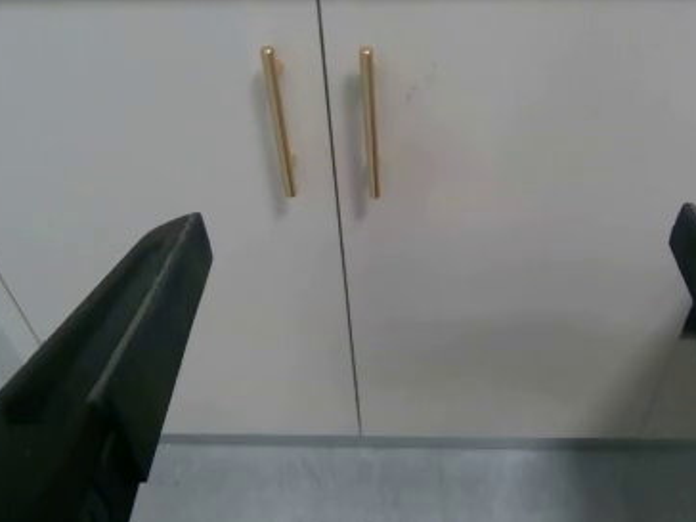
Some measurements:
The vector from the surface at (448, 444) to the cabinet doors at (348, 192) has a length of 0.517 meters.
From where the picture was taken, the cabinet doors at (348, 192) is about 0.600 meters away.
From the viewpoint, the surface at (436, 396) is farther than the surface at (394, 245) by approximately 0.172 meters.
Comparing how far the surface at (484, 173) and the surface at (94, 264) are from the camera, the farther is the surface at (94, 264).
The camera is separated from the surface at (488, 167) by 0.568 meters.
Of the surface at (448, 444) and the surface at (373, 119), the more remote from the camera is the surface at (448, 444).
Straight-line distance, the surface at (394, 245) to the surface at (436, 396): 0.267 meters.
